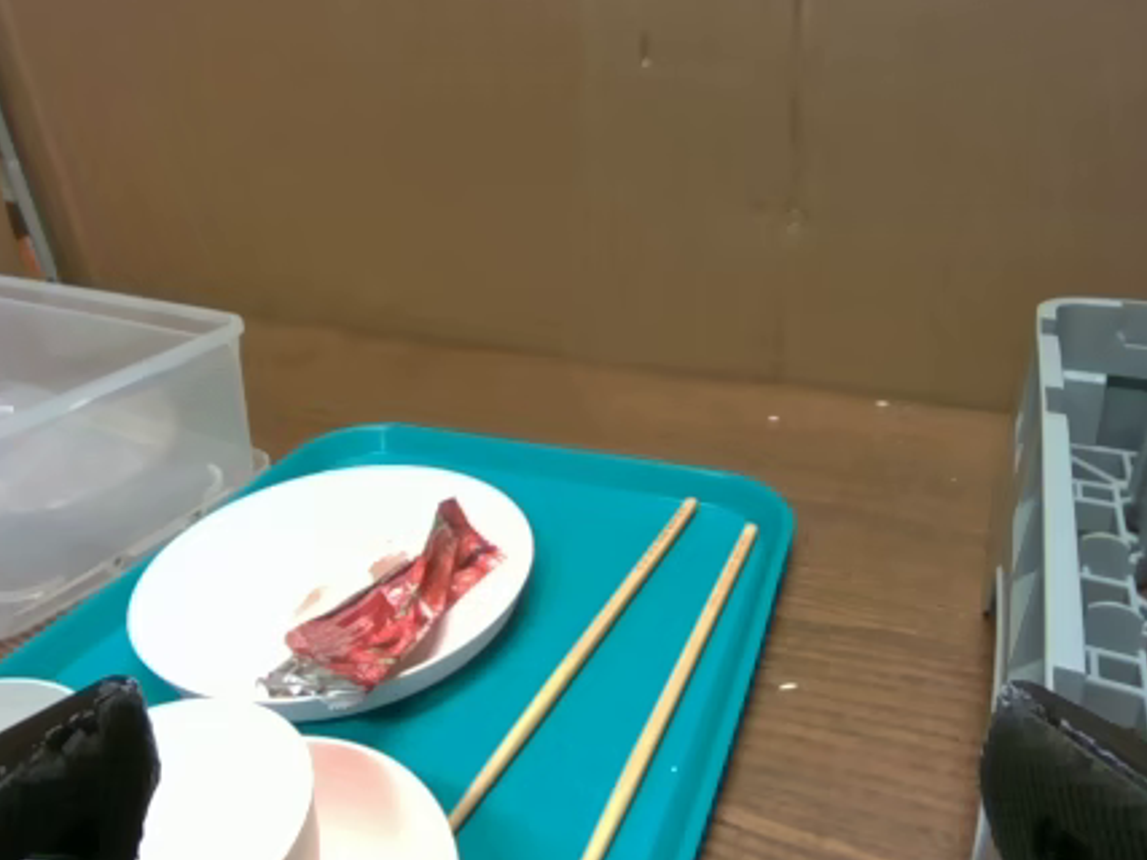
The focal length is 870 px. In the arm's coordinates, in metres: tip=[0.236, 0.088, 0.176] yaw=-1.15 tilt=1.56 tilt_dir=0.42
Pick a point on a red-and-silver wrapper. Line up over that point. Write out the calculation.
Red-and-silver wrapper: pixel (347, 643)
Spot straight below the gripper: below the image
Offset right in the image ≈ -0.095 m
Offset up in the image ≈ 0.206 m
Image right, in the arm's axes = (cos(yaw), sin(yaw)) = (cos(-1.15), sin(-1.15)) = (0.408, -0.913)
Image up, in the arm's axes = (-sin(yaw), cos(yaw)) = (0.913, 0.408)
Move = offset right * image right + offset up * image up = -0.095 * (0.408, -0.913) + 0.206 * (0.913, 0.408) = (0.149, 0.171) m
New position = tip + move = (0.236, 0.088) + (0.149, 0.171) = (0.385, 0.259) m
Length of the move = sqrt(0.149^2 + 0.171^2) = 0.227 m
Lined up to begin with (within 0.02 m)? 0.227 >= 0.02, so no
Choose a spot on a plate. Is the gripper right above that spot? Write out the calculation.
Plate: pixel (299, 533)
Spot straight below the gripper: below the image
Offset right in the image ≈ -0.150 m
Offset up in the image ≈ 0.319 m
Image right, in the arm's axes = (cos(yaw), sin(yaw)) = (cos(-1.15), sin(-1.15)) = (0.408, -0.913)
Image up, in the arm's axes = (-sin(yaw), cos(yaw)) = (0.913, 0.408)
Move = offset right * image right + offset up * image up = -0.150 * (0.408, -0.913) + 0.319 * (0.913, 0.408) = (0.230, 0.267) m
New position = tip + move = (0.236, 0.088) + (0.230, 0.267) = (0.466, 0.355) m
Length of the move = sqrt(0.230^2 + 0.267^2) = 0.352 m
Lined up (within 0.02 m)? 0.352 >= 0.02, so no
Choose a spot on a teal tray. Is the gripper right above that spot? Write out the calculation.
Teal tray: pixel (600, 501)
Spot straight below the gripper: below the image
Offset right in the image ≈ 0.011 m
Offset up in the image ≈ 0.349 m
Image right, in the arm's axes = (cos(yaw), sin(yaw)) = (cos(-1.15), sin(-1.15)) = (0.408, -0.913)
Image up, in the arm's axes = (-sin(yaw), cos(yaw)) = (0.913, 0.408)
Move = offset right * image right + offset up * image up = 0.011 * (0.408, -0.913) + 0.349 * (0.913, 0.408) = (0.323, 0.132) m
New position = tip + move = (0.236, 0.088) + (0.323, 0.132) = (0.559, 0.220) m
Length of the move = sqrt(0.323^2 + 0.132^2) = 0.349 m
Lined up (within 0.02 m)? 0.349 >= 0.02, so no
